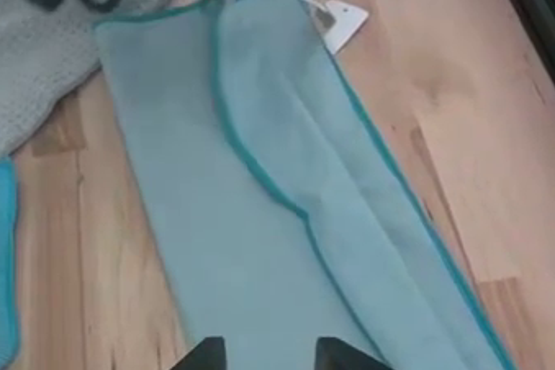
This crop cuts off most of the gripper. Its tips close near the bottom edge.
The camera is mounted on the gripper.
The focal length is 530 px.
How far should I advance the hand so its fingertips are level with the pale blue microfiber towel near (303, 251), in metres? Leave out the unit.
0.207
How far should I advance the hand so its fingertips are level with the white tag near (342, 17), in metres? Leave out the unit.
0.335
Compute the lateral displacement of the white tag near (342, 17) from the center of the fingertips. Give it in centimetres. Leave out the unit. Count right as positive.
+7.9
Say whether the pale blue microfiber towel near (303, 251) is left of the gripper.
no
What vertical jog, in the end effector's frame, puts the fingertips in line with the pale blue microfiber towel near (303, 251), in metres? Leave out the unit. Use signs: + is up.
-0.049
